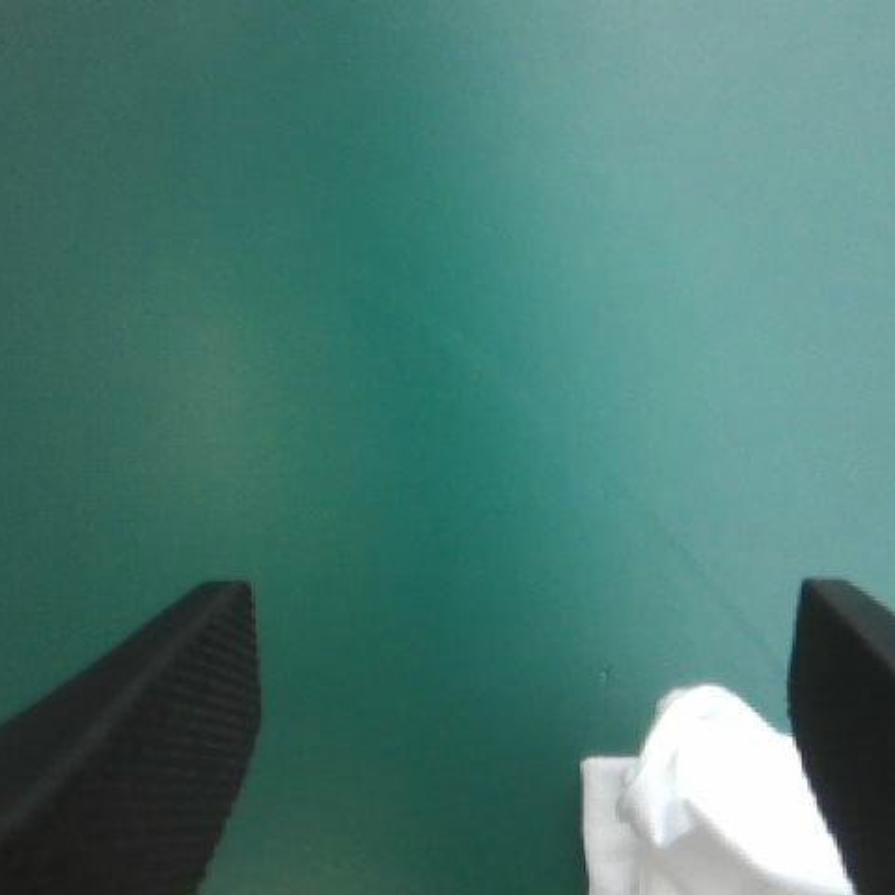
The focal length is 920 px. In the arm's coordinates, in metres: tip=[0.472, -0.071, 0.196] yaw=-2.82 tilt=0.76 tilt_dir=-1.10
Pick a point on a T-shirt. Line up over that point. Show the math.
T-shirt: at (707, 793)
Spot straight below the gripper: (599, 704)
Gap right in the image ≈ 0.023 m
Gap up in the image ≈ -0.019 m
Image right, in the arm's axes = (cos(yaw), sin(yaw)) = (cos(-2.82), sin(-2.82)) = (-0.949, -0.316)
Image up, in the arm's axes = (-sin(yaw), cos(yaw)) = (0.316, -0.949)
Move = gap right * image right + gap up * image up = 0.023 * (-0.949, -0.316) + (-0.019) * (0.316, -0.949) = (-0.028, 0.011) m
New position = tip + move = (0.472, -0.071) + (-0.028, 0.011) = (0.444, -0.060) m
Length of the move = sqrt((-0.028)^2 + 0.011^2) = 0.030 m
Lined up before the move (within 0.02 m)? 0.030 >= 0.02, so no
